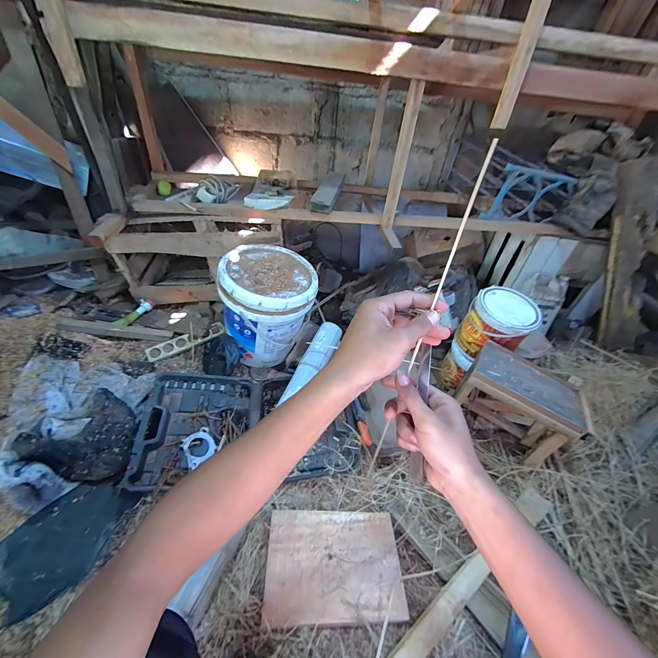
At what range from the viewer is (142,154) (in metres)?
1.276

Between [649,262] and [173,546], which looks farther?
[649,262]

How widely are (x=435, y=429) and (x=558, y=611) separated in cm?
16.3

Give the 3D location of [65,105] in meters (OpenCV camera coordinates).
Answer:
(-1.050, -0.889, 1.162)

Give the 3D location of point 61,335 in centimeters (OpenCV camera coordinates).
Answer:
(-83.6, 2.1, 91.0)

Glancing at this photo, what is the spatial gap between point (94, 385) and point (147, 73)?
1.225 metres

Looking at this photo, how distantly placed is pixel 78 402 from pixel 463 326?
3.804 ft

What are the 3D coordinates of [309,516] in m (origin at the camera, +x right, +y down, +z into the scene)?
(-0.046, 0.436, 0.680)

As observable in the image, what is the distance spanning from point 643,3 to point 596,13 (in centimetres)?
17.9

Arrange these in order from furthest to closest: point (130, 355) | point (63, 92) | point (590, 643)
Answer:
point (63, 92) → point (130, 355) → point (590, 643)

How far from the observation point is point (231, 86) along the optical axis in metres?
1.214

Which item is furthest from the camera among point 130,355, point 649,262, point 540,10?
point 649,262

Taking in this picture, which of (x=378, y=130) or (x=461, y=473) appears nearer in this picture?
(x=461, y=473)

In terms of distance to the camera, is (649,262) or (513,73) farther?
(649,262)

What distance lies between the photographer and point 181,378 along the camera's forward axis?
87.1cm

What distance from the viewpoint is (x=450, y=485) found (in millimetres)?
294

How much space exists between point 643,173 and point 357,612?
1531 millimetres

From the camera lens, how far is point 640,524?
0.628m

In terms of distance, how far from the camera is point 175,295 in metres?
1.155

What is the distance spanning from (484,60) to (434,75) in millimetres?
125

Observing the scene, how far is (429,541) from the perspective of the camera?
658mm

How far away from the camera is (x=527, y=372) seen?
0.798 m

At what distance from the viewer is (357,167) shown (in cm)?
144.2
